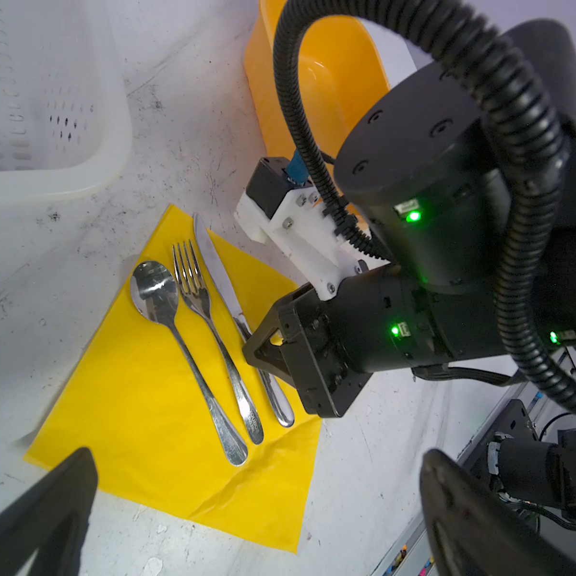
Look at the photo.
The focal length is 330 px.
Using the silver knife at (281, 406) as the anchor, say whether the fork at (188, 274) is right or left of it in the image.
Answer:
Left.
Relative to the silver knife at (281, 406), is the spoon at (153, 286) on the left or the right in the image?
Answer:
Left.
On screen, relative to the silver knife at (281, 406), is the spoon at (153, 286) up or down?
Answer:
Up.
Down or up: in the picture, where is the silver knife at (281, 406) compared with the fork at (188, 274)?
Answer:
Down.
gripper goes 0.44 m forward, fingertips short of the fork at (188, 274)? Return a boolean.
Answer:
False
